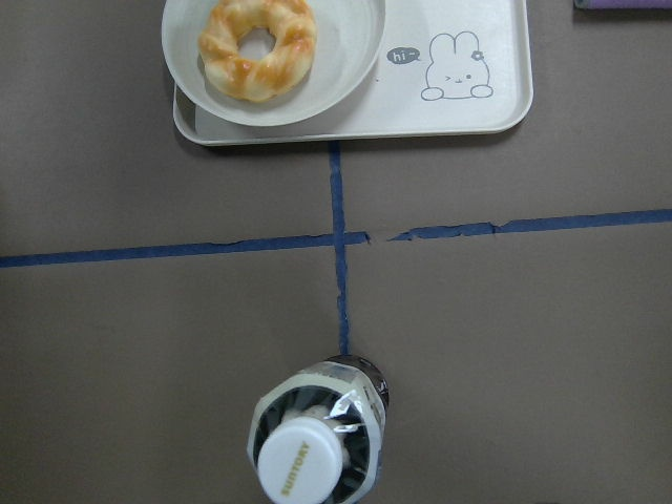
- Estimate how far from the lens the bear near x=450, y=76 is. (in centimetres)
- Approximately 42.0 centimetres.
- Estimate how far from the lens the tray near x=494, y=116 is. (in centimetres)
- Approximately 40.9 centimetres.
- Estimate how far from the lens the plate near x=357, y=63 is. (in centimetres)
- Approximately 42.2 centimetres.
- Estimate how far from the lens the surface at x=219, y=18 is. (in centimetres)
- Approximately 41.8 centimetres.
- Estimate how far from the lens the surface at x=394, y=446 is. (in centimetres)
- Approximately 37.5 centimetres.
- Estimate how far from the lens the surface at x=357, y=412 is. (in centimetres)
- Approximately 21.6 centimetres.
